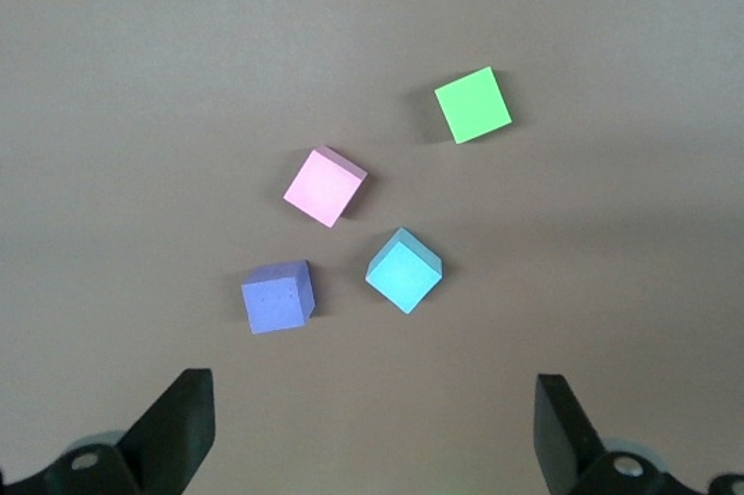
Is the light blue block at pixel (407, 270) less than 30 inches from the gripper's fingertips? yes
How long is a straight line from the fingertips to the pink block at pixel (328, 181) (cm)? approx 42.5 centimetres
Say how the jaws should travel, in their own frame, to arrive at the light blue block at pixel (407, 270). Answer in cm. Shift 0.7 centimetres to the right, 5.6 centimetres down and 42.5 centimetres forward.
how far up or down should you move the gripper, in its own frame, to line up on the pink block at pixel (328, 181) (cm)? The gripper's vertical error to the pink block at pixel (328, 181), expressed in its own frame, is 4.0 centimetres up.
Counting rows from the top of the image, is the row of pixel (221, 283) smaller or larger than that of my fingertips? The row number is smaller for pixel (221, 283).
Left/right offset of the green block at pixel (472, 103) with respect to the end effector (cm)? It's 7.3 centimetres to the right.
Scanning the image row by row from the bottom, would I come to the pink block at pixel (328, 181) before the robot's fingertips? No.
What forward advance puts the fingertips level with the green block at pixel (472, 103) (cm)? Something like 40.0 centimetres.
